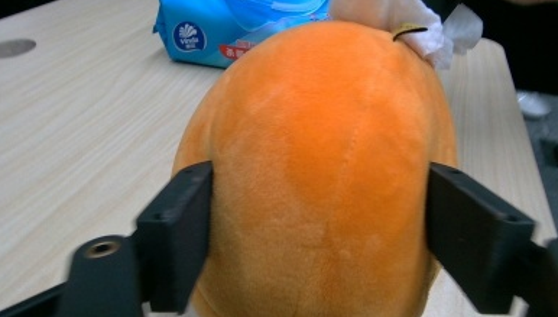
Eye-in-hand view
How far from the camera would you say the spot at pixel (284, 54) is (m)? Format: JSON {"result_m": 0.091}
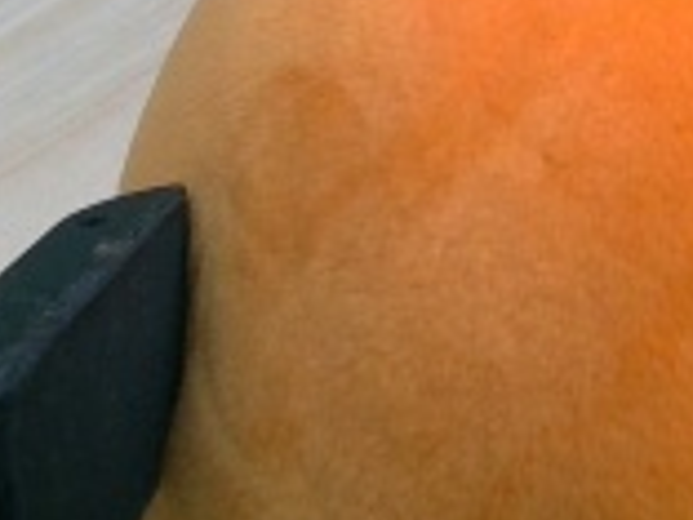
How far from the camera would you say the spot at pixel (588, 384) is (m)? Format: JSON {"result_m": 0.075}
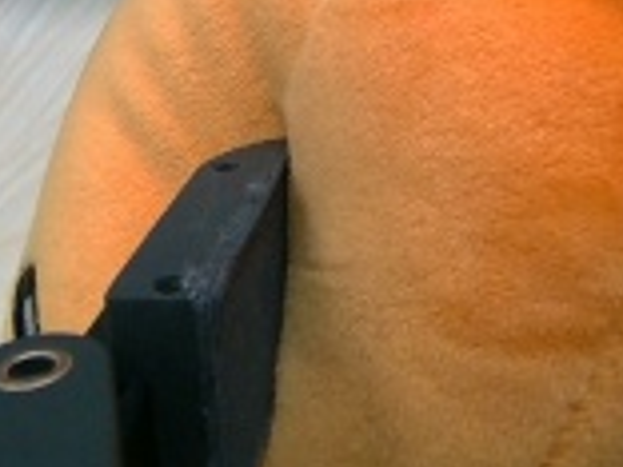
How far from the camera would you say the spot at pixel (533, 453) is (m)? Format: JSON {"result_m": 0.076}
